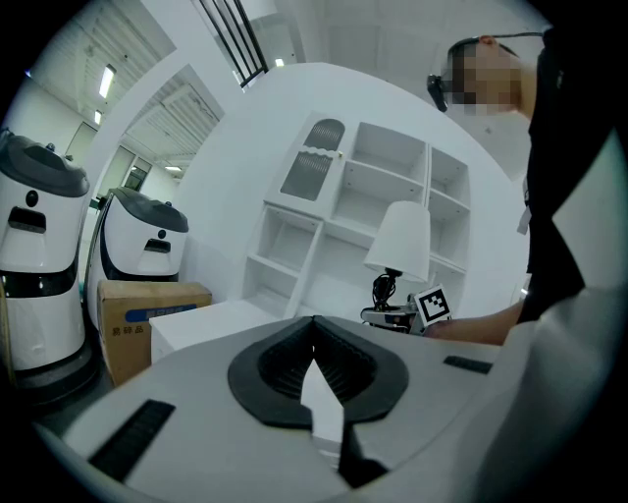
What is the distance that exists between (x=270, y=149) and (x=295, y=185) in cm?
66.3

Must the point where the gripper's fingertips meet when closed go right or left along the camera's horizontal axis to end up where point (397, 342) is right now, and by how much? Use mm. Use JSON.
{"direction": "right", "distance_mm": 39}

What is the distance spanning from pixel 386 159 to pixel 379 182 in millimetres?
332

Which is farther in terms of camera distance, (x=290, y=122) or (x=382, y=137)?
(x=290, y=122)

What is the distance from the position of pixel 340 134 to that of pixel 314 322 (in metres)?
0.877

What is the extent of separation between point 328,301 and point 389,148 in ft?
3.273

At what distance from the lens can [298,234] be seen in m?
0.873

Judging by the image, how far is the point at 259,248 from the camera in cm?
72.0

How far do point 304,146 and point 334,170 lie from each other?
22.1 centimetres

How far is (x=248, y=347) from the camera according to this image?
0.064 m

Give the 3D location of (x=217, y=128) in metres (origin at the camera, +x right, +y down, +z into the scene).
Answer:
(-1.092, -1.367, 1.211)

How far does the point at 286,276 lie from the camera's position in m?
0.854

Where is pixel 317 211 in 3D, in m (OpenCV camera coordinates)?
(0.014, -0.158, 0.610)

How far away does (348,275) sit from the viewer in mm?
820

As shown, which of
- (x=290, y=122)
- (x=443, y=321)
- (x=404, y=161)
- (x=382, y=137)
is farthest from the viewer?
(x=290, y=122)

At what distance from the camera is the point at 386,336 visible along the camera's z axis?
0.076 meters

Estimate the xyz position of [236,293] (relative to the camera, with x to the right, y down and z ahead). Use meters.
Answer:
(-0.371, 0.212, 0.650)

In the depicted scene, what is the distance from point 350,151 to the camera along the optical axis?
0.677m

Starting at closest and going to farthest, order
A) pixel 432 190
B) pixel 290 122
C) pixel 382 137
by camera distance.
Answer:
pixel 432 190 < pixel 382 137 < pixel 290 122

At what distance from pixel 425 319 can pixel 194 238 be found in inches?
55.44

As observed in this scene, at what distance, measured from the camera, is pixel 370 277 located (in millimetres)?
799

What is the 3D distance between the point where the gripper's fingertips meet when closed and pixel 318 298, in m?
0.752

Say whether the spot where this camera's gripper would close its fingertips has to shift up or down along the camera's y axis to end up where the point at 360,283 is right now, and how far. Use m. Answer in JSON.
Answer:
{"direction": "down", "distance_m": 0.140}

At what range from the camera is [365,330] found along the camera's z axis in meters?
0.084

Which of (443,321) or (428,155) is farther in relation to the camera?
(428,155)

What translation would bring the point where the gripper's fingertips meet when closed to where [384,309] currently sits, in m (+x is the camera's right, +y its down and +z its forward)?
(0.157, 0.090, 0.207)

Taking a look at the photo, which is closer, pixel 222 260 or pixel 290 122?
pixel 222 260
